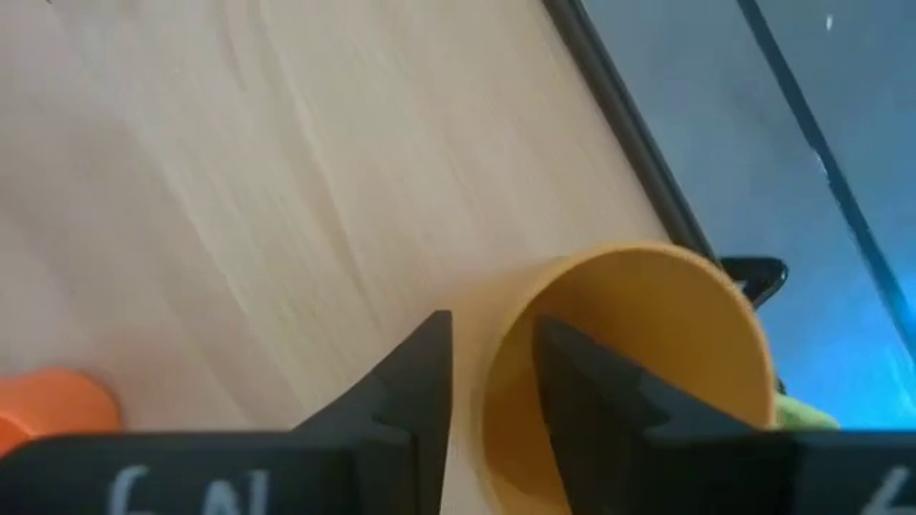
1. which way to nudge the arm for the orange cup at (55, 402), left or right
left
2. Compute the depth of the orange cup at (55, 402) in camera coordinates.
25.8 centimeters
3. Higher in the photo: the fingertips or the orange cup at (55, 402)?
the fingertips
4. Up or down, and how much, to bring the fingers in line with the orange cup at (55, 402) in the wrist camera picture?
11.3 centimeters down
